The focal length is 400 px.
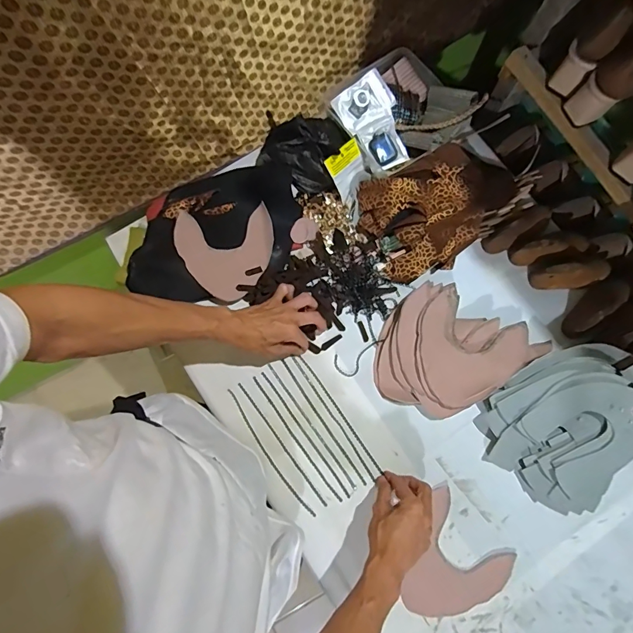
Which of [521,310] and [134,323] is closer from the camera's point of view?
[134,323]

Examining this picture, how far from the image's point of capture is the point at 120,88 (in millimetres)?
605

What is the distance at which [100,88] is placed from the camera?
23.27 inches

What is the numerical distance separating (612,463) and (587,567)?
0.175m

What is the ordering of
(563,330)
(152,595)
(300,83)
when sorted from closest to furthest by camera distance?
(152,595), (563,330), (300,83)

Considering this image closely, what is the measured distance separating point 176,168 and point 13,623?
780 millimetres

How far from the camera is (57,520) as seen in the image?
0.716 ft

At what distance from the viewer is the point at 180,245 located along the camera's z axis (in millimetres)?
673

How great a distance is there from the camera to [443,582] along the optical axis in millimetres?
606

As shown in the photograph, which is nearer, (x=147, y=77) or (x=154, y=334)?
(x=154, y=334)

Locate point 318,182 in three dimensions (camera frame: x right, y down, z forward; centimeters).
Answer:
(0.4, -23.1, 69.2)

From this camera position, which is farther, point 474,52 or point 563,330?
point 474,52

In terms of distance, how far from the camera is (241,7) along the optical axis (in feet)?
1.933

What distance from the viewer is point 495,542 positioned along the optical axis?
2.024 feet

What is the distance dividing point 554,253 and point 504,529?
461mm

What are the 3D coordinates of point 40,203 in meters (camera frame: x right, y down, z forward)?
(-0.495, -0.203, 0.721)

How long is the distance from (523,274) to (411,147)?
30.4 centimetres

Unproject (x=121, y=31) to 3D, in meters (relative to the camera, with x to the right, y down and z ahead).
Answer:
(-0.260, -0.379, 0.534)

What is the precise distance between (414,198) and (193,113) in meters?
0.422

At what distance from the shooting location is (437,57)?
0.942 m

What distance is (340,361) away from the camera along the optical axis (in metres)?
0.678

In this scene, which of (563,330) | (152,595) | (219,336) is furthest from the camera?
(563,330)

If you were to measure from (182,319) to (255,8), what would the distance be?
0.485m
